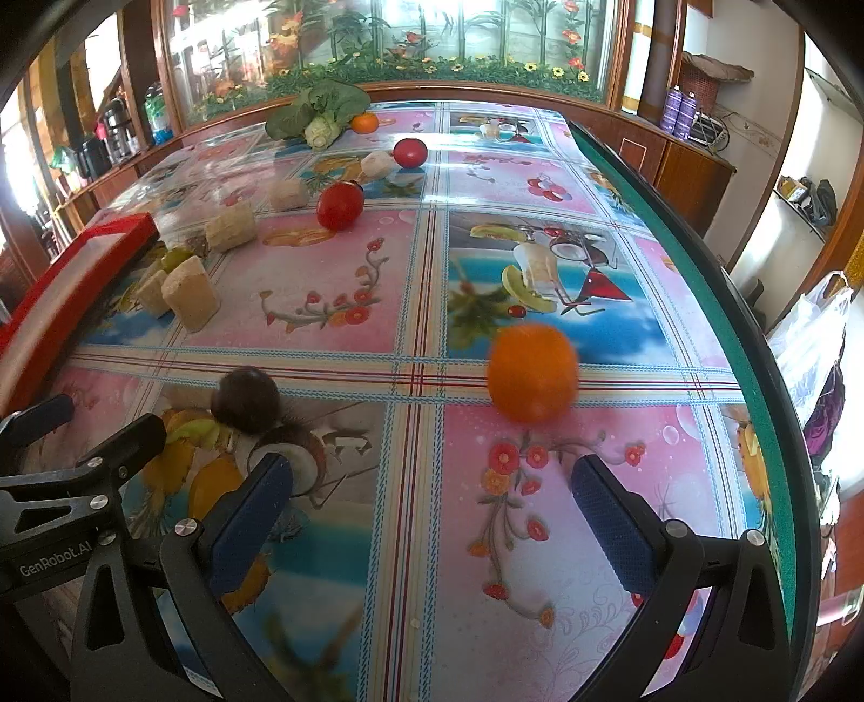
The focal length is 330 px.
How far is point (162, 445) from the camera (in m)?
0.109
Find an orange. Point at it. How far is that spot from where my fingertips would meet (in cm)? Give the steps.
Where the fingertips would meet: pixel (431, 452), depth ≈ 12.9 cm
Orange: pixel (532, 376), depth ≈ 10.7 cm
Forward = object depth - fingertip depth = 10.7 - 12.9 = -2.2 cm
Right of the fingertips ≈ 3.3 cm
Down from the fingertips ≈ -3.1 cm
Total distance = √(forward² + right² + down²) = √((-2.2)² + 3.3² + (-3.1)²) = 5.0 cm
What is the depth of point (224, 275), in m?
0.179
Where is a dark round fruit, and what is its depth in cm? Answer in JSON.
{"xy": [244, 400], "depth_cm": 10.9}
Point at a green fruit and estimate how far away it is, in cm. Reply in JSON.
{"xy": [511, 276], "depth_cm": 17.3}
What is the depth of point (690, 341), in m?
0.148
